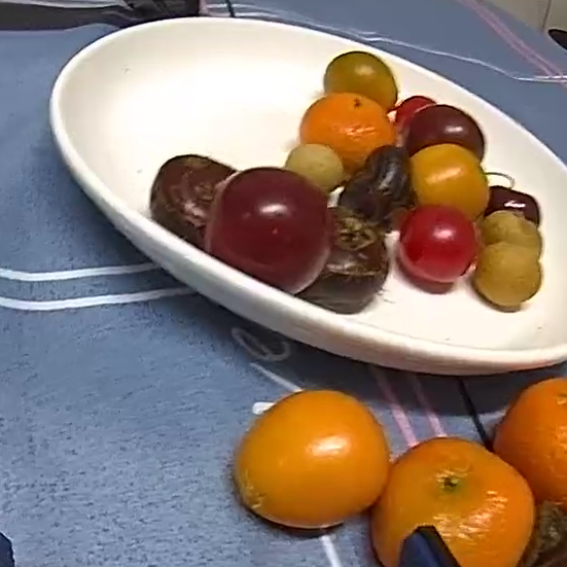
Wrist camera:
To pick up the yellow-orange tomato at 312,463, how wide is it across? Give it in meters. 0.038 meters.
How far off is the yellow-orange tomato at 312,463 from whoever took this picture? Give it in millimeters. 146 millimeters.
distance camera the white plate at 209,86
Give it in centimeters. 29.6 centimeters.
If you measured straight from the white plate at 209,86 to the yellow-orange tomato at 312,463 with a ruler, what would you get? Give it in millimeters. 226 millimeters.
